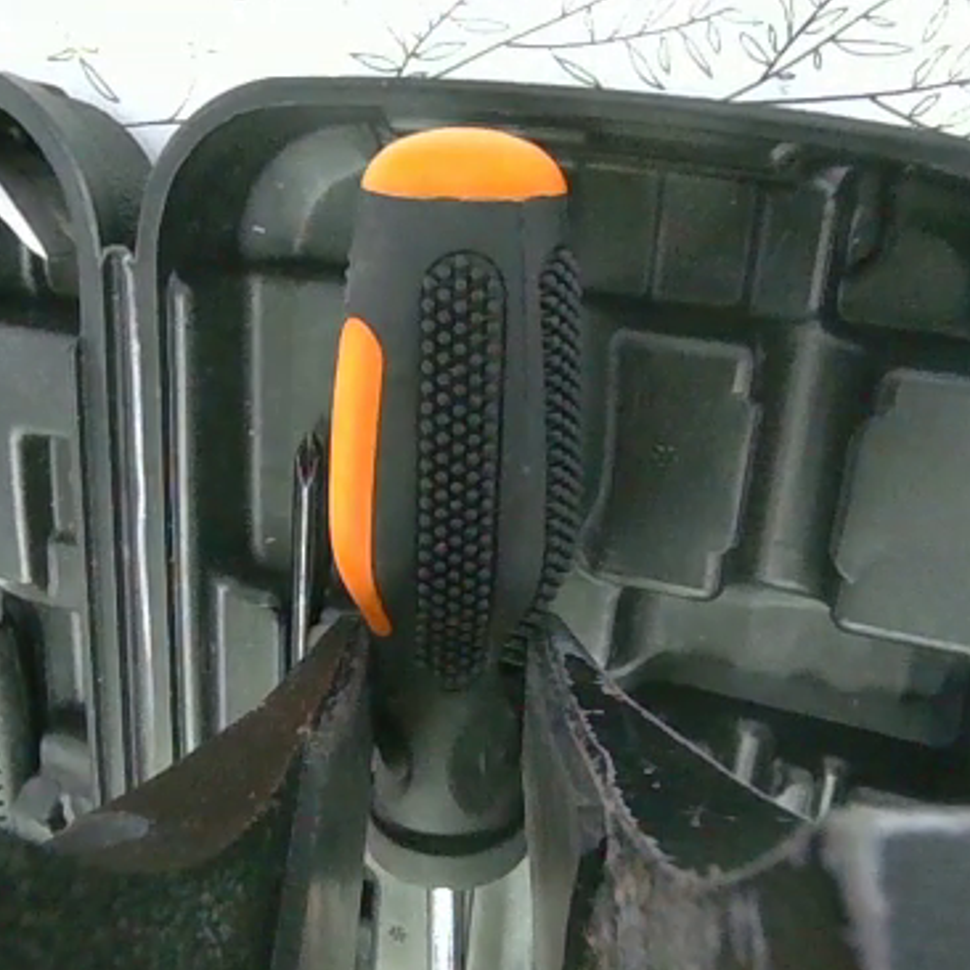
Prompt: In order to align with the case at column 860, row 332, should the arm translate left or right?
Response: right

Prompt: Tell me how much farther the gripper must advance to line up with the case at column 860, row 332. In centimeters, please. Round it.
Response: approx. 3 centimeters

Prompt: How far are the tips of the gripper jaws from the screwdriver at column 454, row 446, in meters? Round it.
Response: approx. 0.04 meters

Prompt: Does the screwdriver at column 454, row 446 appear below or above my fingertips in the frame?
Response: above

